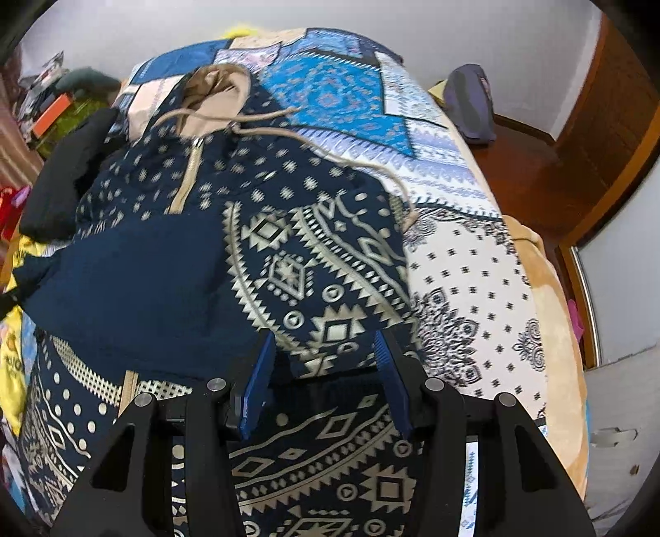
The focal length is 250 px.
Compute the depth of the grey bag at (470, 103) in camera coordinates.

Around 89.4 centimetres.

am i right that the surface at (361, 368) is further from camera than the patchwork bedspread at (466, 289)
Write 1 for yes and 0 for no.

0

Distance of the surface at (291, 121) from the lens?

Around 28.3 centimetres.

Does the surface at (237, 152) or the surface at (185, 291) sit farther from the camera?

The surface at (237, 152).

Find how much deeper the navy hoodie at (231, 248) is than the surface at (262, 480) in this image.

Around 8.1 centimetres.

